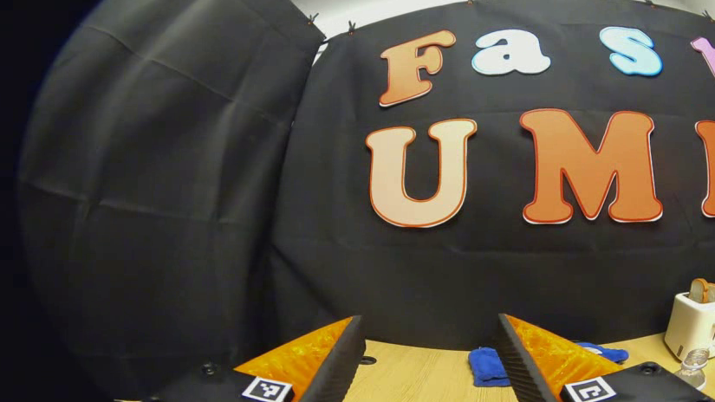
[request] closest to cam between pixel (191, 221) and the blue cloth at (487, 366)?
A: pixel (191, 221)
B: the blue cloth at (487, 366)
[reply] B
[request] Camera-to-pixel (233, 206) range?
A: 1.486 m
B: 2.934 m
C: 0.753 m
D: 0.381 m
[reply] C
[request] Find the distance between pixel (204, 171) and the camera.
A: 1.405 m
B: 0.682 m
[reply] B
